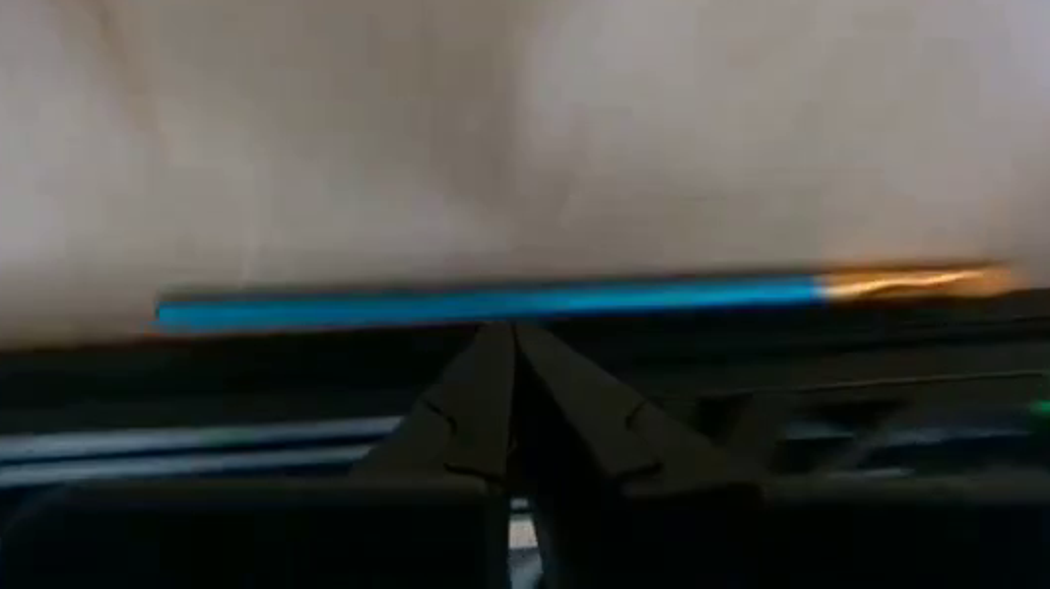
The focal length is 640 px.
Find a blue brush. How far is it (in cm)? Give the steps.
Pixel: (483, 302)
Edge pixels: (156, 317), (1016, 280)
Apparent size = √((1016 − 156)² + (317 − 280)²) = 861 px
Real size ≈ 19.5 cm
Depth = focal length × real size ÷ apparent size = 640 × 19.5 ÷ 861 = 14.5 cm
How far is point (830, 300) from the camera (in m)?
0.14
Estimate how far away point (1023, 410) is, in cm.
14.8
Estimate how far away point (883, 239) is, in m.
0.13
